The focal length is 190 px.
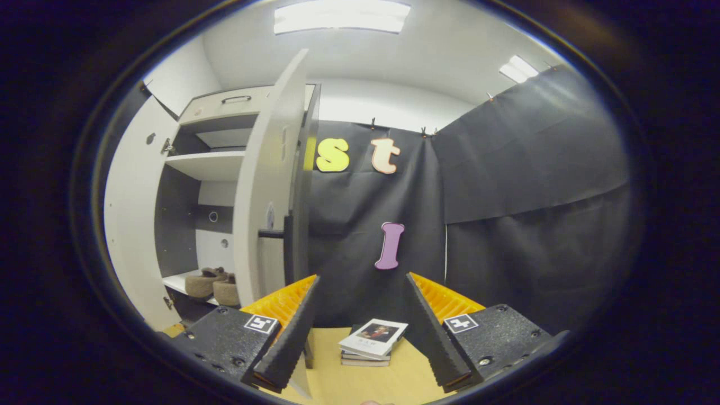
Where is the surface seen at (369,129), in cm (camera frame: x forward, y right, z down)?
(110.0, 5.3, -59.1)

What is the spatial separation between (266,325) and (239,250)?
0.302 ft

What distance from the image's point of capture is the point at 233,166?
43.6 centimetres

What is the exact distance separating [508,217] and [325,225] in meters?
0.901

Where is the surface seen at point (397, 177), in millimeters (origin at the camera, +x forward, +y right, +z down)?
(1041, 218, -199)

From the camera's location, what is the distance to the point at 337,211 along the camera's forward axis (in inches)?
36.76

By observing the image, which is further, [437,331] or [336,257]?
[336,257]

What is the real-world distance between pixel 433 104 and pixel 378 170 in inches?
48.26

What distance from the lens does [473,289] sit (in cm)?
73.4

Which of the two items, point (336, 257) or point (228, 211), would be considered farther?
point (336, 257)

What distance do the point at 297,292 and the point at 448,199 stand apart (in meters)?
1.028

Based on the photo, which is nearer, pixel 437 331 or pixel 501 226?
pixel 437 331

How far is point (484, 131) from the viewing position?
71.3 cm

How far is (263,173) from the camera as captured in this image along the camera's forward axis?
0.172m

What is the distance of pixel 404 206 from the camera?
99.9cm

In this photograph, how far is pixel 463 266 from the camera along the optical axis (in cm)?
83.4

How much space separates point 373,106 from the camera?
1.293 m
